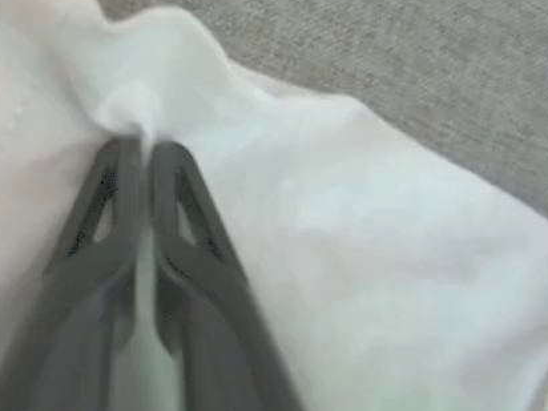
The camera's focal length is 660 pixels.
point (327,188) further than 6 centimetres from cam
yes
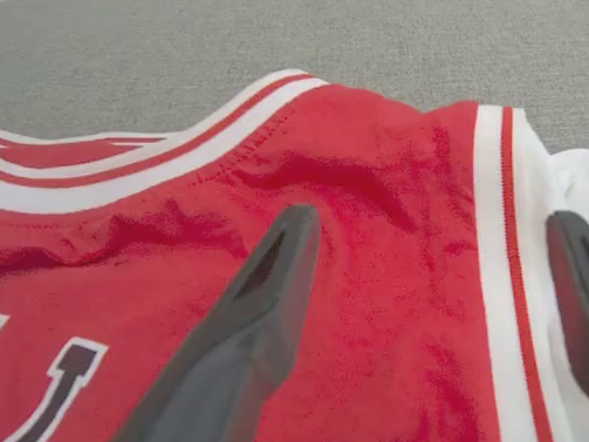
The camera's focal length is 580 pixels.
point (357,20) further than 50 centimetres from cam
no
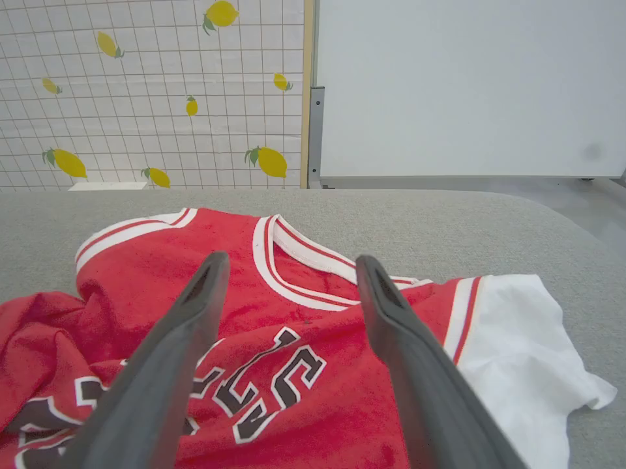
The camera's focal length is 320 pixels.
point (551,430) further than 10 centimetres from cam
yes
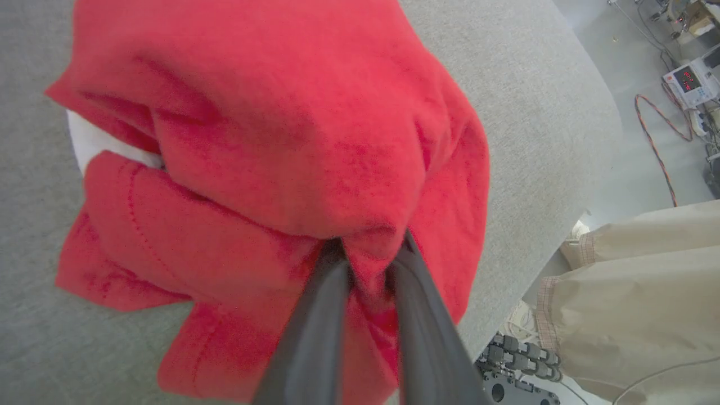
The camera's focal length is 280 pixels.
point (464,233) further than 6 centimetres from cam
yes
